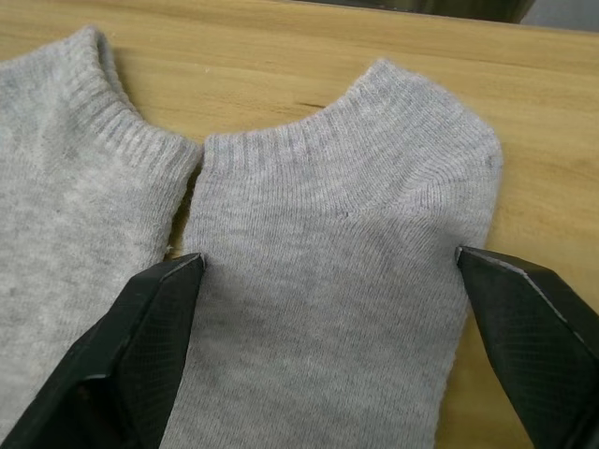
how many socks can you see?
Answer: two socks
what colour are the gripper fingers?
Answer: the gripper fingers are black.
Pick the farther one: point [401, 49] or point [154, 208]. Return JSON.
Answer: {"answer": "point [401, 49]"}
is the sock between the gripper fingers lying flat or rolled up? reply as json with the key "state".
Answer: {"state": "lying flat"}
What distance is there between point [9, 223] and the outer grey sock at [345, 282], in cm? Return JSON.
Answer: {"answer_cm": 10}
